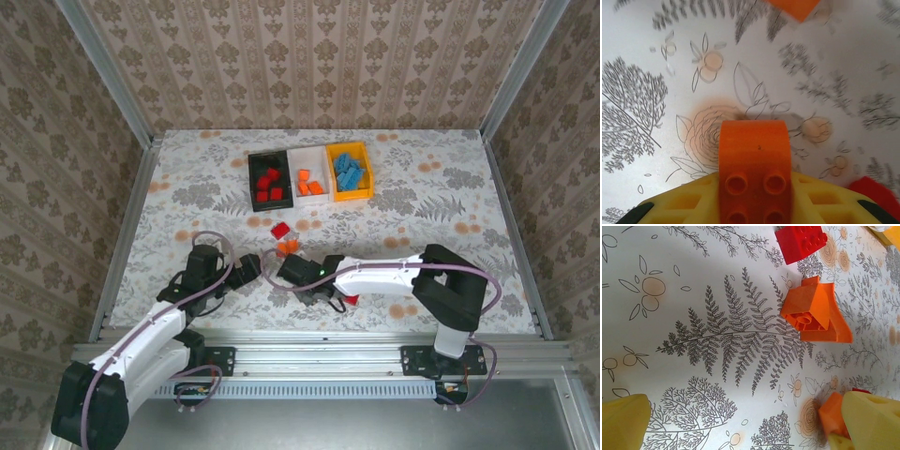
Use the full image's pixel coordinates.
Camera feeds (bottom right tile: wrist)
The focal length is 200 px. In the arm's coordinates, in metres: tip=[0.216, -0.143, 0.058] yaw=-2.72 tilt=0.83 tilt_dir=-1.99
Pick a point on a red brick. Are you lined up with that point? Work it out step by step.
Red brick: at (800, 237)
Where the gripper would land if it went straight down: (701, 385)
Gap right in the image ≈ 0.084 m
Gap up in the image ≈ 0.119 m
Image right, in the arm's axes = (cos(yaw), sin(yaw)) = (cos(-2.72), sin(-2.72)) = (-0.912, -0.409)
Image up, in the arm's axes = (-sin(yaw), cos(yaw)) = (0.409, -0.912)
Move = gap right × image right + gap up × image up = 0.084 × (-0.912, -0.409) + 0.119 × (0.409, -0.912) = (-0.028, -0.143) m
Target = tip + move = (0.216, -0.143) + (-0.028, -0.143) = (0.188, -0.286) m
Length of the move = √((-0.028)² + (-0.143)²) = 0.146 m
Lined up (within 0.02 m)? 0.146 ≥ 0.02, so no
